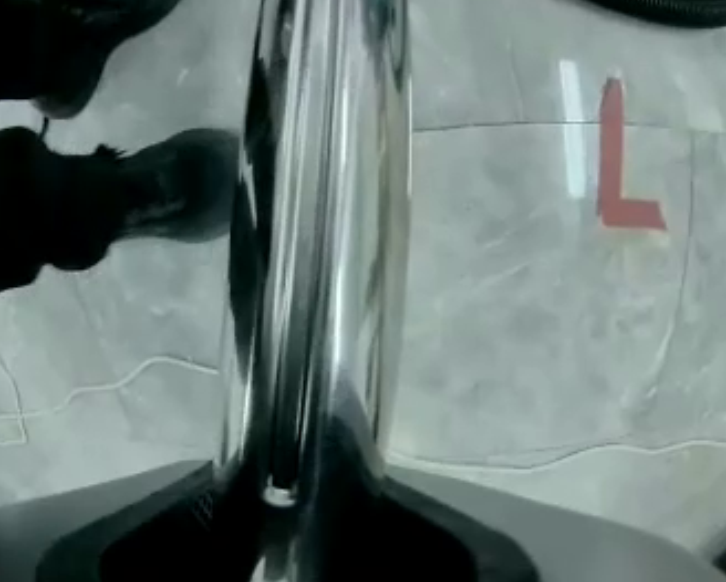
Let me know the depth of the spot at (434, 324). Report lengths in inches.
14.9 inches

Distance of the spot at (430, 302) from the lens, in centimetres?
37.0 centimetres

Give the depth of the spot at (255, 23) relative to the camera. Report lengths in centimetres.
27.9 centimetres

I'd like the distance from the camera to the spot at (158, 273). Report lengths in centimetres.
36.7 centimetres

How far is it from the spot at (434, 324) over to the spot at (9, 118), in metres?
0.658 metres

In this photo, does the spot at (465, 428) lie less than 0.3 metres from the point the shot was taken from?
No

